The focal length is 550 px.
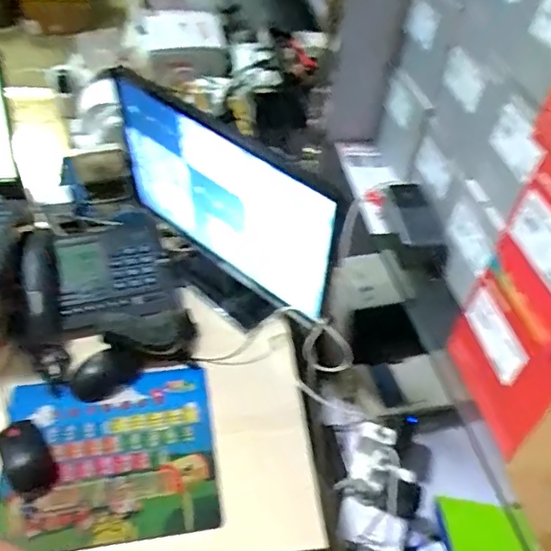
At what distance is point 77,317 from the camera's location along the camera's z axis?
86.9 cm

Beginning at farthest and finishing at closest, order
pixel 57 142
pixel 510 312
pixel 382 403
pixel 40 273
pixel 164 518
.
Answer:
1. pixel 57 142
2. pixel 382 403
3. pixel 40 273
4. pixel 164 518
5. pixel 510 312

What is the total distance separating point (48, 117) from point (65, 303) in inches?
22.00

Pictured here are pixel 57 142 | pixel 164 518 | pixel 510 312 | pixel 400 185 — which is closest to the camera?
pixel 510 312

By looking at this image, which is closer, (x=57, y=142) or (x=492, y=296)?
(x=492, y=296)

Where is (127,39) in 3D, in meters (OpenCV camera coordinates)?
(-0.625, -0.995, 2.301)

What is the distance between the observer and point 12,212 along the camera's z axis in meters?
0.923

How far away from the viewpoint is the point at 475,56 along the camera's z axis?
2.050 feet

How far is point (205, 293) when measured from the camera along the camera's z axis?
0.982 metres

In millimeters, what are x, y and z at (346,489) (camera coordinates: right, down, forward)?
(108, 325, 831)

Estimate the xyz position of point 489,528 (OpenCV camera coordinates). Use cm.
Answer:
(30.2, 35.7, 77.1)

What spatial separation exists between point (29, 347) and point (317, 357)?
446mm

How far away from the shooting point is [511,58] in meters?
0.573

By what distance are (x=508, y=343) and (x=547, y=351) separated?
0.054 metres

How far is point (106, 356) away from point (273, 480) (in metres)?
0.308

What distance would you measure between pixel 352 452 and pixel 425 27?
65.8cm

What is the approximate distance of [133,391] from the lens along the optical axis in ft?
2.632

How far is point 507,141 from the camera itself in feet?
1.895

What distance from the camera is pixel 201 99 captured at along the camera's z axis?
133.6 cm

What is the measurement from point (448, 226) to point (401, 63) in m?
0.269

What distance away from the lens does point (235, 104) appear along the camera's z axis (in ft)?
3.929

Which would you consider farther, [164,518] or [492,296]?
[164,518]
